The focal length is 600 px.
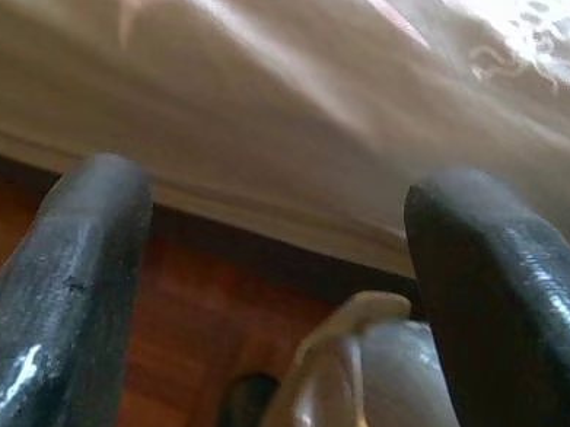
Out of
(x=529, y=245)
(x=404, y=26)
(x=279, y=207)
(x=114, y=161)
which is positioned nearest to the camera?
(x=529, y=245)

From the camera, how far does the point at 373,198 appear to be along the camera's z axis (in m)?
0.300

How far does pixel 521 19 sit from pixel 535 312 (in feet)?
0.696

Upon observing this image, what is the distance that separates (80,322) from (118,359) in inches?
0.71

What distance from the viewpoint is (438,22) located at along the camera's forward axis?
243 millimetres

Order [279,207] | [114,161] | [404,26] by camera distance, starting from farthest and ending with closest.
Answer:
[279,207] → [404,26] → [114,161]

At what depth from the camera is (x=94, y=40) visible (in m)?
0.252

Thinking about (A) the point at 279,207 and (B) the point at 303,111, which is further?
(A) the point at 279,207

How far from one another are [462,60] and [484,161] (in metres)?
0.046

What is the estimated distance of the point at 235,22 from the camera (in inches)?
9.53

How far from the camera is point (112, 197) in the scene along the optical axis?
3.08 inches

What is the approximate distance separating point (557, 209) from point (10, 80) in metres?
0.278

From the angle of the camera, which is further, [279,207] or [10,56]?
[279,207]

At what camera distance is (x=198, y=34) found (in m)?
0.245

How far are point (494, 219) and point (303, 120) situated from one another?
0.189 metres

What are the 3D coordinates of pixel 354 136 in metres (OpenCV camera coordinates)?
(0.030, -0.035, 0.262)

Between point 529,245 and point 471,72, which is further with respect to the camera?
point 471,72

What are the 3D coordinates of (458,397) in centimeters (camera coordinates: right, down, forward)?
(2.4, 2.6, 8.9)

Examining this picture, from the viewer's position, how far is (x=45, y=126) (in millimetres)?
325

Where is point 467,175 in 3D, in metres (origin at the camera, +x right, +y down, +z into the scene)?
(0.028, -0.006, 0.093)

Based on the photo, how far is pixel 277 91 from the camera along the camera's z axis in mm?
254

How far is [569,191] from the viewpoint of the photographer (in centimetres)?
27.1

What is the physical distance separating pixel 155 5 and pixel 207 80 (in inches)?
1.57
